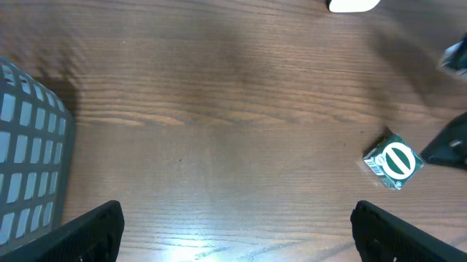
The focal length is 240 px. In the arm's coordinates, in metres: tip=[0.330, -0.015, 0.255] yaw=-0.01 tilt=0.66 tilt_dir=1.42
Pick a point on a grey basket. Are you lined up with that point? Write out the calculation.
Grey basket: pixel (36, 119)
Going straight down, the gripper lands at: (215, 188)
Offset right in the image ≈ -0.194 m
Offset up in the image ≈ 0.073 m
Image right, in the arm's axes = (cos(yaw), sin(yaw)) = (cos(-0.01), sin(-0.01)) = (1.000, -0.010)
Image up, in the arm's axes = (-sin(yaw), cos(yaw)) = (0.010, 1.000)
Move = offset right × image right + offset up × image up = -0.194 × (1.000, -0.010) + 0.073 × (0.010, 1.000) = (-0.193, 0.075) m
Target = tip + move = (0.330, -0.015) + (-0.193, 0.075) = (0.137, 0.060) m
Length of the move = √((-0.193)² + 0.075²) = 0.207 m
Lined up (within 0.02 m)? 0.207 ≥ 0.02, so no
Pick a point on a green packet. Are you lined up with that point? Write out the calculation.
Green packet: pixel (392, 161)
Going straight down, the gripper lands at: (215, 188)
Offset right in the image ≈ 0.271 m
Offset up in the image ≈ 0.043 m
Image right, in the arm's axes = (cos(yaw), sin(yaw)) = (cos(-0.01), sin(-0.01)) = (1.000, -0.010)
Image up, in the arm's axes = (-sin(yaw), cos(yaw)) = (0.010, 1.000)
Move = offset right × image right + offset up × image up = 0.271 × (1.000, -0.010) + 0.043 × (0.010, 1.000) = (0.271, 0.040) m
Target = tip + move = (0.330, -0.015) + (0.271, 0.040) = (0.601, 0.025) m
Length of the move = √(0.271² + 0.040²) = 0.274 m
Lined up (within 0.02 m)? 0.274 ≥ 0.02, so no
